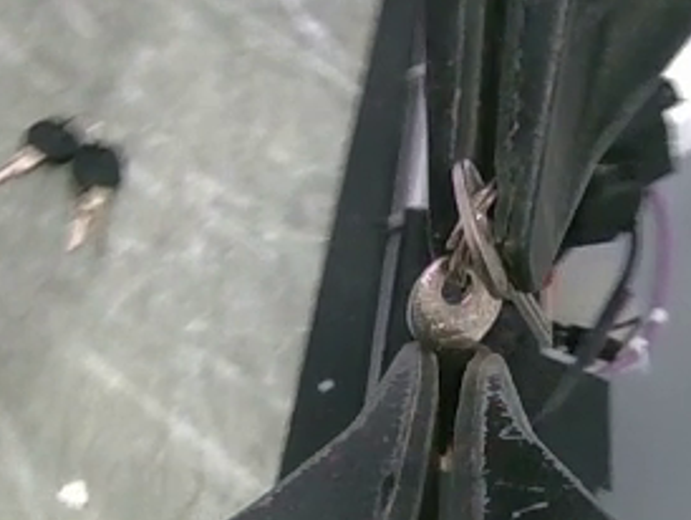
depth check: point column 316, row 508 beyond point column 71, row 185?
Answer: no
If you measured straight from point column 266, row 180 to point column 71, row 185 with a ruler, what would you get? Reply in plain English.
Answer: About 0.094 metres.
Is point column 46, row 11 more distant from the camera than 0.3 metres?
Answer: yes
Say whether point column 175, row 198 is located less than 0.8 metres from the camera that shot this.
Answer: yes
